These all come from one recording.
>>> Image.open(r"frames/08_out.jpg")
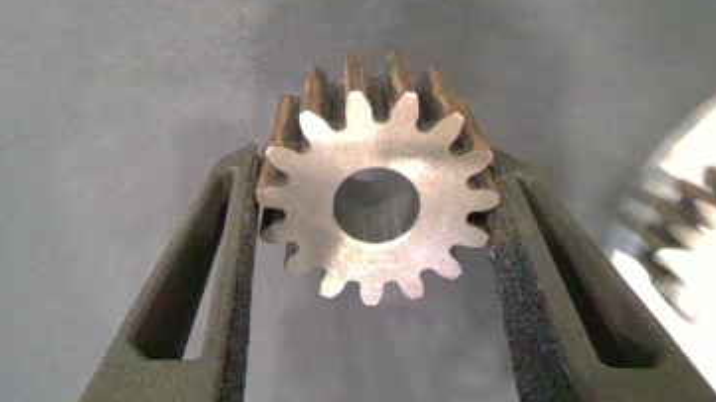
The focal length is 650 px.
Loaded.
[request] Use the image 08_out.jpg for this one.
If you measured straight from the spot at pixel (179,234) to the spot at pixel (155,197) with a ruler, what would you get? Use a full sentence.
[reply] A string stretched from the spot at pixel (179,234) to the spot at pixel (155,197) would measure 9.3 cm.
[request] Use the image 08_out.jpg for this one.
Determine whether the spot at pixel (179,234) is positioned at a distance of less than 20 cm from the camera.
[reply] yes
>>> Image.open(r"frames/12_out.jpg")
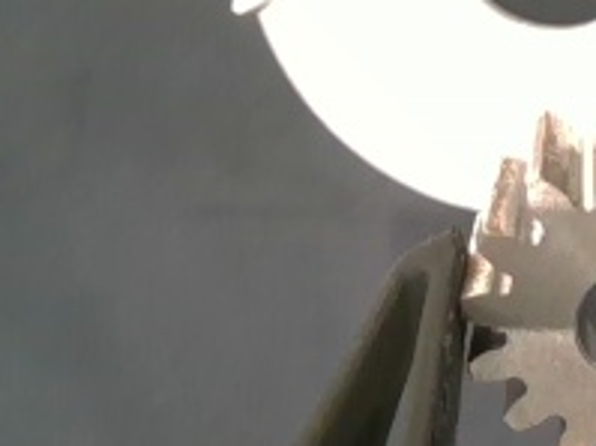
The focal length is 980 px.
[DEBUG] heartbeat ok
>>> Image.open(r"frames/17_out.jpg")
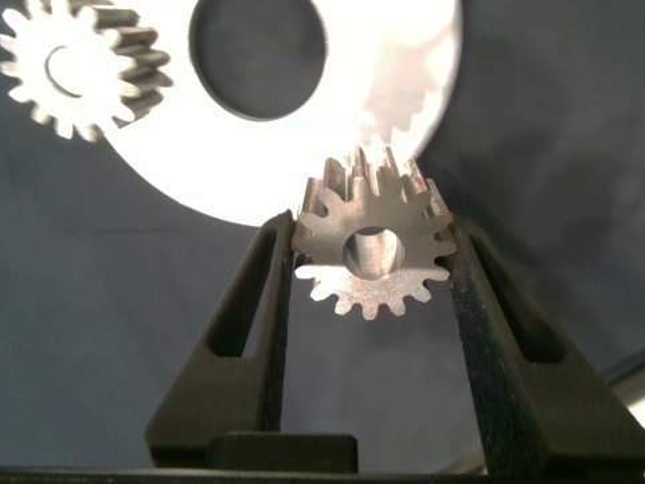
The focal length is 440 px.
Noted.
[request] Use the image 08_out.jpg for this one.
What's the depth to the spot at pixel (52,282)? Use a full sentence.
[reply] The picture puts the spot at pixel (52,282) at a depth of 19.2 cm.
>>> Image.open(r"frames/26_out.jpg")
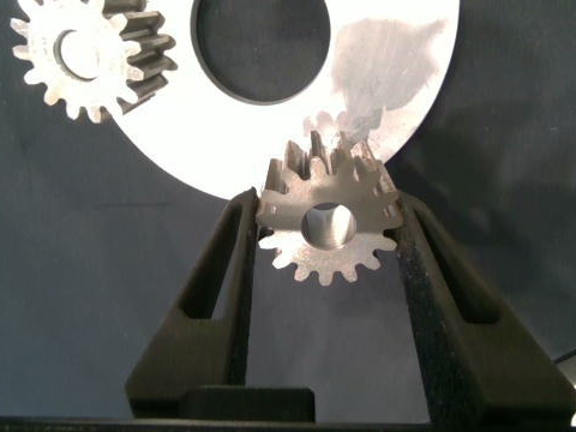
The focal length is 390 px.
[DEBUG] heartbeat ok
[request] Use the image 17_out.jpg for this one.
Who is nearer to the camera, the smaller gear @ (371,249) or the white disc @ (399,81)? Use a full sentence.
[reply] From the camera's viewpoint, the closer of the smaller gear @ (371,249) and the white disc @ (399,81) is the smaller gear.
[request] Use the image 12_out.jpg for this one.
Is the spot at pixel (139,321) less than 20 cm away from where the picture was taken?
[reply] no
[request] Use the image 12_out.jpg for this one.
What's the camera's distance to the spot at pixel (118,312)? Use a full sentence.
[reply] The distance from the camera to the spot at pixel (118,312) comes out to 27.3 cm.
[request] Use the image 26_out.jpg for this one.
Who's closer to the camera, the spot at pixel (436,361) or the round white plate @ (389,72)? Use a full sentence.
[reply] Of the two, the spot at pixel (436,361) and the round white plate @ (389,72), the one nearest the camera is the spot at pixel (436,361).
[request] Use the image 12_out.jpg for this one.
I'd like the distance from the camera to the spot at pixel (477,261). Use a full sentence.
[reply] From the lens, the spot at pixel (477,261) is about 11.0 cm away.
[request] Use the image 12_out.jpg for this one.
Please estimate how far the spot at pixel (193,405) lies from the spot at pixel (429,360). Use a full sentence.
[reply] The distance separating the spot at pixel (193,405) and the spot at pixel (429,360) is roughly 18.8 cm.
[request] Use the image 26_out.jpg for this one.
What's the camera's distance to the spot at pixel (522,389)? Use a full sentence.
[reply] Relative to the camera, the spot at pixel (522,389) sits at a depth of 6.4 cm.
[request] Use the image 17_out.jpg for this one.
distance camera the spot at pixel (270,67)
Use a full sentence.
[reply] Measured from the camera, the spot at pixel (270,67) is 16.2 cm away.
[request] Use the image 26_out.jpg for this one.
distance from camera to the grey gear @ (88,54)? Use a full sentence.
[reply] The range from the camera to the grey gear @ (88,54) is 12.0 cm.
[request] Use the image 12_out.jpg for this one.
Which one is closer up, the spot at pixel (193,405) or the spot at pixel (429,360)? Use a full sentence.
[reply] Between the spot at pixel (193,405) and the spot at pixel (429,360), the one that comes first in depth is the spot at pixel (429,360).
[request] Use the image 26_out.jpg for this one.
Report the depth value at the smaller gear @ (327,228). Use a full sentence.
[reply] The picture puts the smaller gear @ (327,228) at a depth of 12.0 cm.
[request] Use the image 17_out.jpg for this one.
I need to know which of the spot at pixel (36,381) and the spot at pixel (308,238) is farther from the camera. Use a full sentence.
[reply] Seen from the camera, of the spot at pixel (36,381) and the spot at pixel (308,238) the further one is the spot at pixel (36,381).
